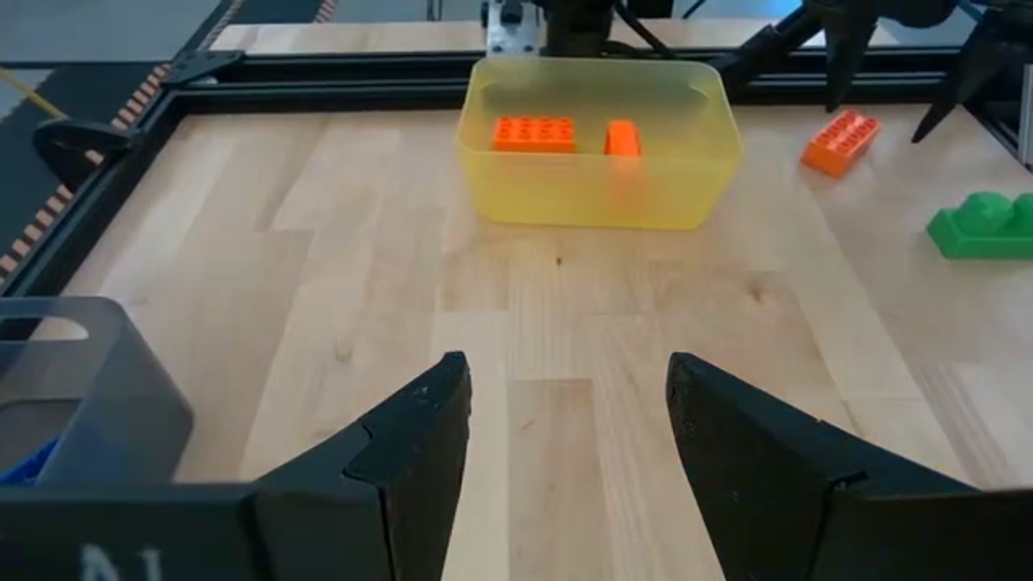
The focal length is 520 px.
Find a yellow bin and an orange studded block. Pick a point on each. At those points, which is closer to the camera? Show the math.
Yellow bin: at (586, 188), depth ≈ 34.8 cm
Orange studded block: at (836, 146), depth ≈ 40.6 cm
Depths: 34.8 < 40.6
Closer to the camera: yellow bin
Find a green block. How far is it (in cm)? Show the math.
Location: (980, 231)
Opposite edges: (979, 192), (979, 257)
Size in pixels = 257 - 192 = 65 px
Physical size ≈ 4.3 cm
Distance = focal length * physical size / size in pixels = 520 * 4.3 / 65 = 34.4 cm
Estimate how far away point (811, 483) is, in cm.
6.1
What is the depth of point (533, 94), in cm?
41.6
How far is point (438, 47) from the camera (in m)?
0.543
